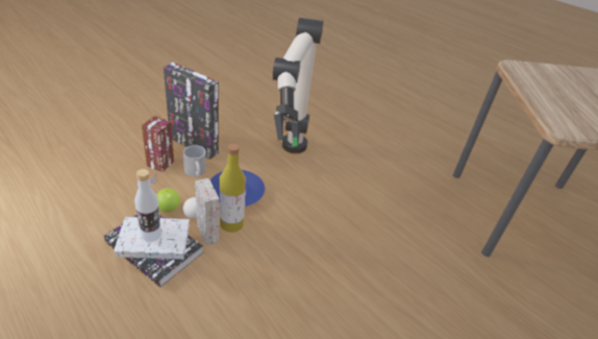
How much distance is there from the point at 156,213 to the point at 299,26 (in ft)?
2.476

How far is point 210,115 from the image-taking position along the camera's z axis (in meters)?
1.547

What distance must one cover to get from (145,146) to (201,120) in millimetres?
215

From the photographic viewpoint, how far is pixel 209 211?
1255 mm

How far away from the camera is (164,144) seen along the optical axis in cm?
152.3

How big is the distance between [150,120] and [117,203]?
0.302m

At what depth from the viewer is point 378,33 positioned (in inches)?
109.70

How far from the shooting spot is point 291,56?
1472mm

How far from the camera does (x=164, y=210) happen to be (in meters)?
1.395

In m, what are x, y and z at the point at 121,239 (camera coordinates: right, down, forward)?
(-0.507, 0.198, 1.249)

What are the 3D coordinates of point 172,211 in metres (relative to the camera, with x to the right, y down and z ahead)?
(-0.406, 0.132, 1.414)

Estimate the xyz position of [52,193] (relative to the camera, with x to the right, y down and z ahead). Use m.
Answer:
(-0.814, 0.079, 1.431)

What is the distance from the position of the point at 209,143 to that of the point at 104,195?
40.2 cm

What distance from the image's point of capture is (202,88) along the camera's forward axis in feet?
4.881

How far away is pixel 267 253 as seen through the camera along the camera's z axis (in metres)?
1.342

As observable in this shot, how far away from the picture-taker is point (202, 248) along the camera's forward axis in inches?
51.43
